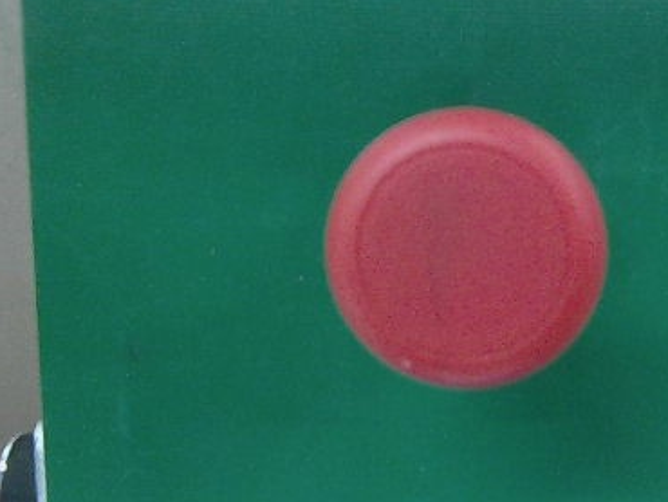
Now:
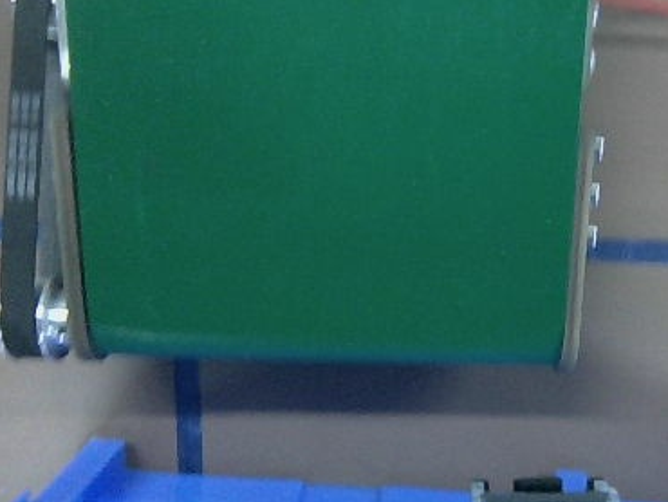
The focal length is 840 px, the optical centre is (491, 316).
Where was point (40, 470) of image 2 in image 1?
out of view
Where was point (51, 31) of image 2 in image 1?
out of view
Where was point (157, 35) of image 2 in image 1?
out of view
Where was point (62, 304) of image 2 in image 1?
out of view
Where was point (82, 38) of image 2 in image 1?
out of view
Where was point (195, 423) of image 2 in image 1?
out of view
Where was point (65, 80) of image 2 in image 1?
out of view
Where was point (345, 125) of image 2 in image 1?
out of view
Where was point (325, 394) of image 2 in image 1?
out of view
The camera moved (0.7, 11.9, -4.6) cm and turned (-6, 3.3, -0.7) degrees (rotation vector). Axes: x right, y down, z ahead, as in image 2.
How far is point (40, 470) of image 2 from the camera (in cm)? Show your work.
Match in image 1: out of view, so can't triangulate
Depth by eye: about 34.4 cm
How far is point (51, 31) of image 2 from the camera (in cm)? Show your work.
Match in image 1: out of view, so can't triangulate
Depth by eye: about 25.6 cm
